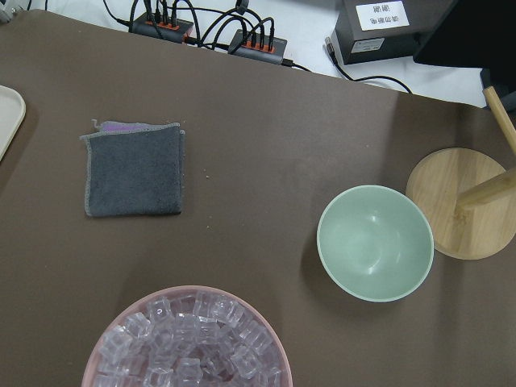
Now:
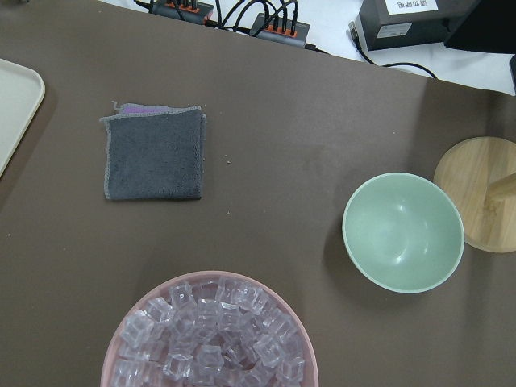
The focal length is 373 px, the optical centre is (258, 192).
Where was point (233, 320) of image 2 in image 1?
[210, 333]
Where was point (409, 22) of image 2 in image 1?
[382, 38]
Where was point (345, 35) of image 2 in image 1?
[322, 49]
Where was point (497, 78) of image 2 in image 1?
[467, 90]
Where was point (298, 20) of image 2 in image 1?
[275, 36]
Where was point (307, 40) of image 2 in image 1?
[285, 55]
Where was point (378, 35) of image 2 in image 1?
[353, 50]
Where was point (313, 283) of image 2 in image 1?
[291, 294]
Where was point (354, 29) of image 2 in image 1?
[330, 44]
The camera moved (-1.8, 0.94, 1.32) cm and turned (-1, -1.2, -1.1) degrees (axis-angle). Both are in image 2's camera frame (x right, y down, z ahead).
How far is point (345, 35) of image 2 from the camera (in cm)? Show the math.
Match in image 1: (322, 49)
Lens distortion: small
Corrected for the turn = (322, 49) rotated by (1, 1.2, 1.1) degrees = (333, 42)
Disparity in x = 333 - 345 = -12 px
Pixels from centre = 333 - 258 = 75 px
Depth = (focal length · move right - pixels from centre · move ahead) / disparity = (373 · (-1.8) - 75 · 1.32) / (-12) = (-671.4 - 99) / (-12) = -770.4 / (-12) = 64.2 cm
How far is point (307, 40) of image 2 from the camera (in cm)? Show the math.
Match in image 1: (285, 55)
Lens distortion: small
Corrected for the turn = (285, 55) rotated by (1, 1.2, 1.1) degrees = (296, 48)
Disparity in x = 296 - 307 = -11 px
Pixels from centre = 296 - 258 = 38 px
Depth = (focal length · move right - pixels from centre · move ahead) / disparity = (373 · (-1.8) - 38 · 1.32) / (-11) = (-671.4 - 50.16) / (-11) = -721.56 / (-11) = 65.6 cm
